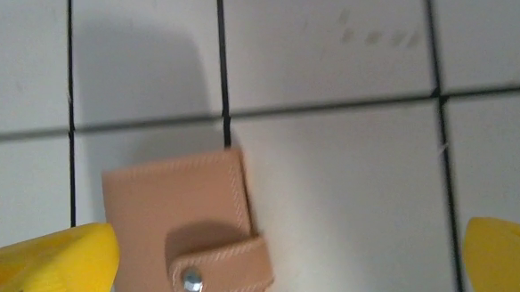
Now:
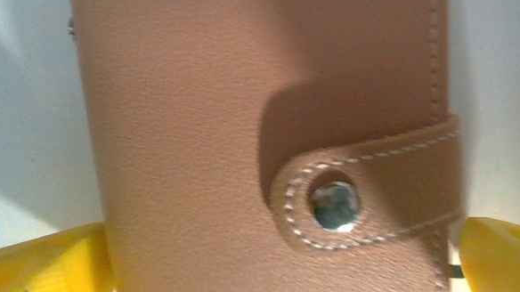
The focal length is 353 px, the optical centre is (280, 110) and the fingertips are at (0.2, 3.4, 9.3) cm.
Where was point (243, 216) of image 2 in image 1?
[159, 285]
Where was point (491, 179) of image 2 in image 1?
[303, 275]
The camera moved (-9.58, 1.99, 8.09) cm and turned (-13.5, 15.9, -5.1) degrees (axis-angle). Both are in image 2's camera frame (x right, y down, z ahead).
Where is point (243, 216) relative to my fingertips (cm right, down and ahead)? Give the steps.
Same point in image 1: (159, 285)
Lens distortion: small
Corrected for the turn = (159, 285) rotated by (13.5, -15.9, 5.1) degrees = (38, 192)
Disparity in x = 38 - 243 = -205 px
Pixels from centre = 38 - 280 = -242 px
Depth = (focal length * move right - pixels from centre * move ahead) / disparity = (353 * (-9.58) - (-242) * 8.09) / (-205) = (-3381.74 - (-1957.78)) / (-205) = -1423.96 / (-205) = 6.9 cm
Right of the camera = (x - centre x) * depth / focal length = (243 - 280) * 6.9 / 353 = -0.7 cm
Down from the camera = (y - centre y) * depth / focal length = (216 - 110) * 6.9 / 353 = 2.1 cm
From the fingertips = (right, down, depth) - fingertips = (-0.7, 2.1, 6.9) - (0.2, 3.4, 9.3) = (-0.9, -1.3, -2.4) cm
Would closing now pinch that exact spot? no
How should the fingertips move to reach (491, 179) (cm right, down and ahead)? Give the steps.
Same point in image 1: (303, 275)
Lens distortion: small
Corrected for the turn = (303, 275) rotated by (13.5, -15.9, 5.1) degrees = (195, 182)
Disparity in x = 195 - 491 = -296 px
Pixels from centre = 195 - 280 = -85 px
Depth = (focal length * move right - pixels from centre * move ahead) / disparity = (353 * (-9.58) - (-85) * 8.09) / (-296) = (-3381.74 - (-687.65)) / (-296) = -2694.09 / (-296) = 9.1 cm
Right of the camera = (x - centre x) * depth / focal length = (491 - 280) * 9.1 / 353 = 5.4 cm
Down from the camera = (y - centre y) * depth / focal length = (179 - 110) * 9.1 / 353 = 1.8 cm
From the fingertips = (right, down, depth) - fingertips = (5.4, 1.8, 9.1) - (0.2, 3.4, 9.3) = (5.2, -1.6, -0.2) cm
Would closing now pinch that exact spot? no
